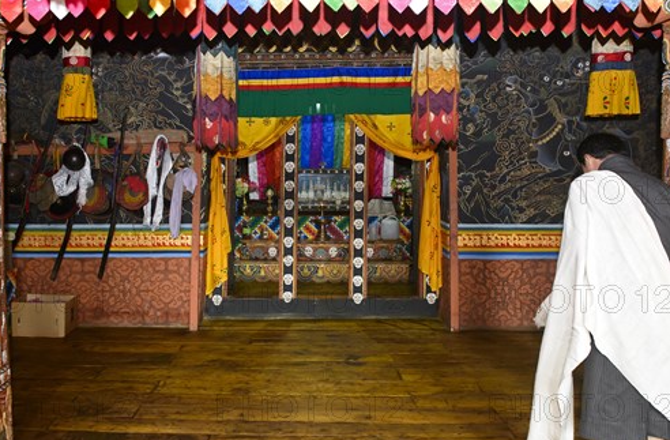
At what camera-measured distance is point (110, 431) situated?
3600 millimetres

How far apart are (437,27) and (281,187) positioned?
12.6ft

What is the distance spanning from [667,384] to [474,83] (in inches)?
161

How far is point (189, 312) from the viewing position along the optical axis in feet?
20.3

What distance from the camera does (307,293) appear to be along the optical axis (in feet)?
24.3

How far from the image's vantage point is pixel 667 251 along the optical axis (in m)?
2.42

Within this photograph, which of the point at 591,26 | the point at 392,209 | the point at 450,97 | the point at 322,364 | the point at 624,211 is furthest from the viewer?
the point at 392,209

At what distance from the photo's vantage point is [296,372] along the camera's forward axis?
4736 millimetres

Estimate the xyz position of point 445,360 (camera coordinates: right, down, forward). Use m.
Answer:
(0.83, 1.05, 5.05)

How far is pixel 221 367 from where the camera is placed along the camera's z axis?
16.0ft

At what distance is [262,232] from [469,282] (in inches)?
121

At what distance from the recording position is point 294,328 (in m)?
6.18

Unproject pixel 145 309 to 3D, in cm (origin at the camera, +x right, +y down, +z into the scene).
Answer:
(-174, 83, 623)

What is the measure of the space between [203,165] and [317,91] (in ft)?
4.15

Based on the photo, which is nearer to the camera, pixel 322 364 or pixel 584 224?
pixel 584 224

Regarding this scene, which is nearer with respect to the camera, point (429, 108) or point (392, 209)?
point (429, 108)

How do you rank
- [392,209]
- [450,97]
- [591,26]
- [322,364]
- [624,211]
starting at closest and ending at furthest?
[624,211]
[591,26]
[322,364]
[450,97]
[392,209]

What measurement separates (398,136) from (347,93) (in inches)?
24.6

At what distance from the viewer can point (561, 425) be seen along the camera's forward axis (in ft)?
8.28

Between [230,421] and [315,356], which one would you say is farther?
[315,356]

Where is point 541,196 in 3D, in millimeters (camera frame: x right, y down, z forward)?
(1855, -208, 6032)

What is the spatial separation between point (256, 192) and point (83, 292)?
2608 mm

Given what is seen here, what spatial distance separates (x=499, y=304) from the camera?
609cm
